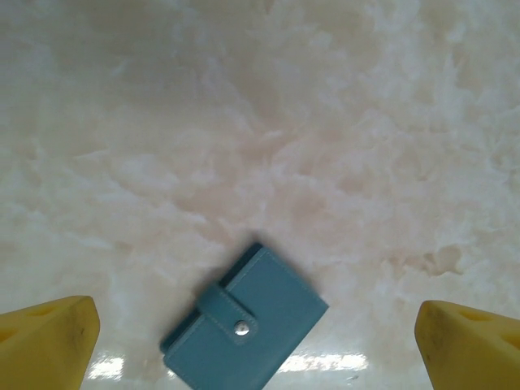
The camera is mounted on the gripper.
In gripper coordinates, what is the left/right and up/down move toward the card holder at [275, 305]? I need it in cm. Shift 1.3 cm right and 9.5 cm down.
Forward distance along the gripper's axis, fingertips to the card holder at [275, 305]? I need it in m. I'd say 0.100 m.
